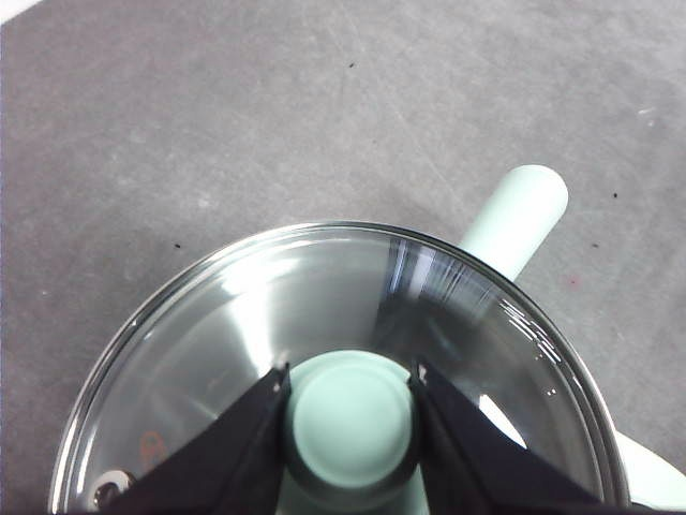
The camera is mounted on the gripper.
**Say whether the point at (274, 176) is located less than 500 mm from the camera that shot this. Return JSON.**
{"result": true}

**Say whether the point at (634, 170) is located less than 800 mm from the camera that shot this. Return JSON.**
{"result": true}

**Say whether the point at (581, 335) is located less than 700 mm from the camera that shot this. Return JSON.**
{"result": true}

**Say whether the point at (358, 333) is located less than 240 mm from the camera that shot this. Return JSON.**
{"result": true}

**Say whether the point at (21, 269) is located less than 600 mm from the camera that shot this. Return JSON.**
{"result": true}

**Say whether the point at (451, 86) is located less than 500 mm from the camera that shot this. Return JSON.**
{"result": true}

